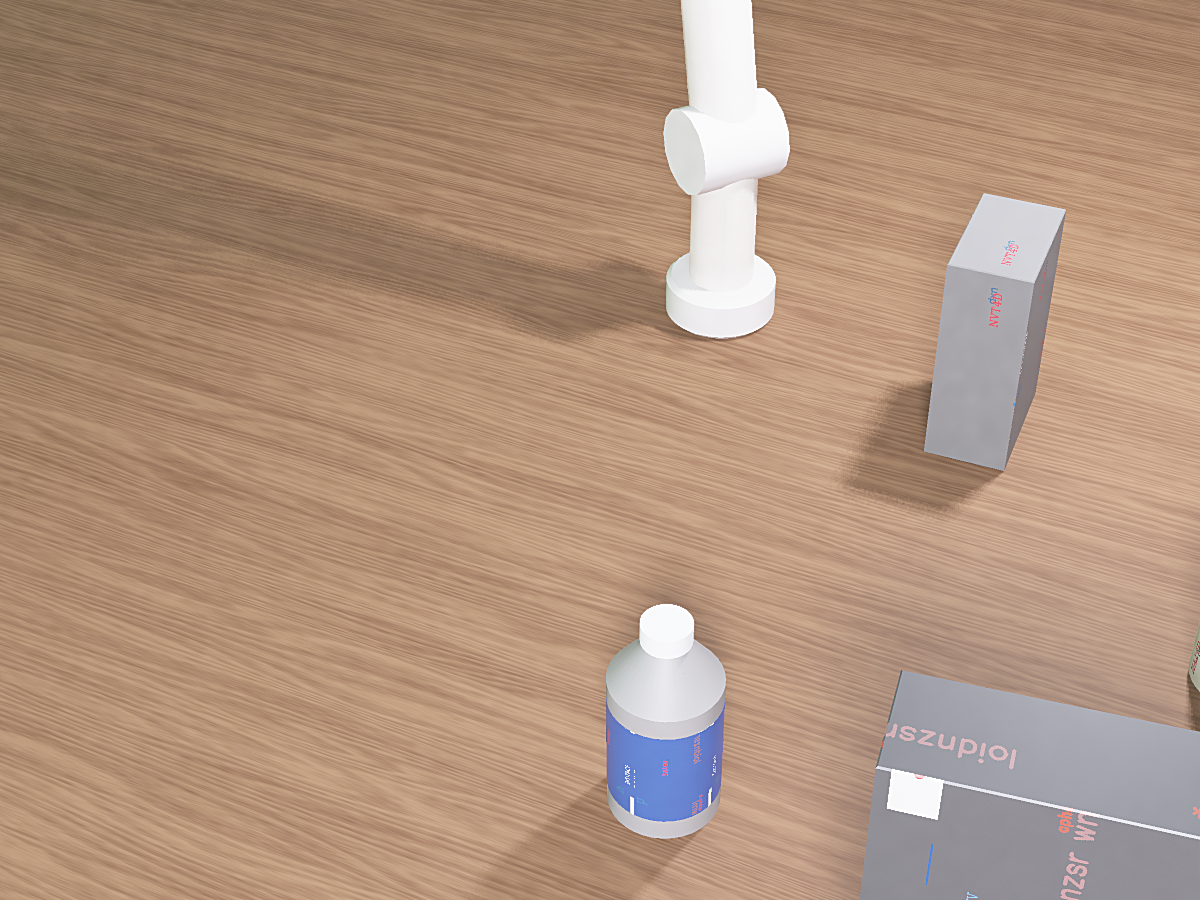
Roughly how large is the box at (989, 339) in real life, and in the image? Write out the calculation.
Real span ~ 19.0 cm
Endpoints: (969, 462), (1013, 199)
Apparent span = sqrt((1013 - 969)**2 + (462 - 199)**2) = 267 px
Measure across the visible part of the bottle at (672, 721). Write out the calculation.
Real span ~ 6.6 cm
Endpoints: (606, 721), (723, 721)
Apparent span = 723 - 606 = 117 px
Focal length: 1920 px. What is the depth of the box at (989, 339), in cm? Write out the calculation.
Distance = focal length * real span / apparent span = 1920 * 19.0 / 267 = 136.6 cm
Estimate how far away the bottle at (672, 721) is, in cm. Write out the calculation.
Distance = focal length * real span / apparent span = 1920 * 6.6 / 117 = 108.3 cm
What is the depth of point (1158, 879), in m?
0.775
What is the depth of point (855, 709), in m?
1.202
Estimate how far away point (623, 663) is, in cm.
107.8
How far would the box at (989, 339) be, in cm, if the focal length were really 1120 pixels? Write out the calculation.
Distance = focal length * real span / apparent span = 1120 * 19.0 / 267 = 79.7 cm
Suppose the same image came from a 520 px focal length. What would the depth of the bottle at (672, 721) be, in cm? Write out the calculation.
Distance = focal length * real span / apparent span = 520 * 6.6 / 117 = 29.3 cm
